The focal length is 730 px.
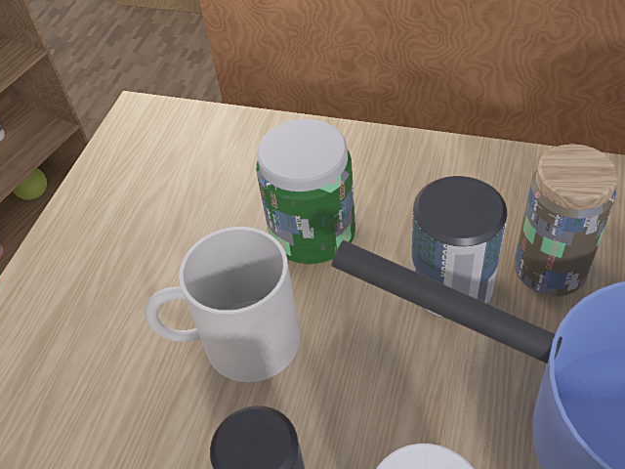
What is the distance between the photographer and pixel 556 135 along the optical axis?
3.507 feet

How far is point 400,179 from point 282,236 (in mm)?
157

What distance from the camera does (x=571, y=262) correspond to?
0.593m

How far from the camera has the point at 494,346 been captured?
2.007ft

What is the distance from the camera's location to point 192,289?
1.922 ft

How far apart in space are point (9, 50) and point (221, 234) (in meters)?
1.097

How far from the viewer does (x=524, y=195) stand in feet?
2.348

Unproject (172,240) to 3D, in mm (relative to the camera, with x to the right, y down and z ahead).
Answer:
(-136, 6, 716)

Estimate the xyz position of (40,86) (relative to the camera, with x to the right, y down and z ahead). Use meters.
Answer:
(-0.577, -0.314, 1.571)

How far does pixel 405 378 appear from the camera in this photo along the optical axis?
0.600 m

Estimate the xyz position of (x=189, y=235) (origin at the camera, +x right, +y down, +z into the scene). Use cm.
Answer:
(-12.0, 0.1, 71.8)

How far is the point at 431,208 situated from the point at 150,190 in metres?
0.325

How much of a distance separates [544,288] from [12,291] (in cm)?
48.7

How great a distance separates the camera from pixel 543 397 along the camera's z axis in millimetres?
512

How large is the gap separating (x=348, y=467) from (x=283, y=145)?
0.268m

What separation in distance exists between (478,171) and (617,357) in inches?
9.41

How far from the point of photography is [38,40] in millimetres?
1447

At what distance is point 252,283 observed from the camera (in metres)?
0.638
